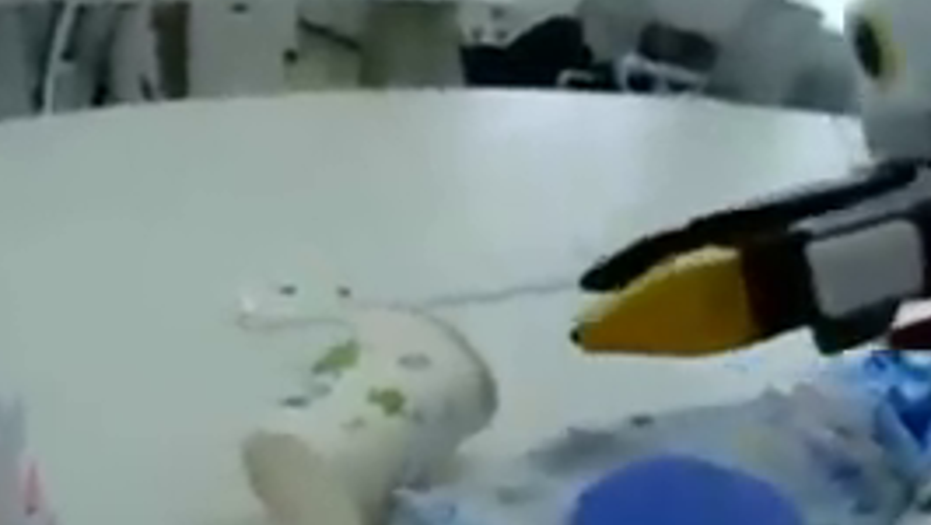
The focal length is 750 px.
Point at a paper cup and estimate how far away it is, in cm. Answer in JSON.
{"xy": [400, 393], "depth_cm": 26.3}
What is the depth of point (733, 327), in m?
0.198
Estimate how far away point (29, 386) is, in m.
0.327
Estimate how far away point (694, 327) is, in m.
0.201
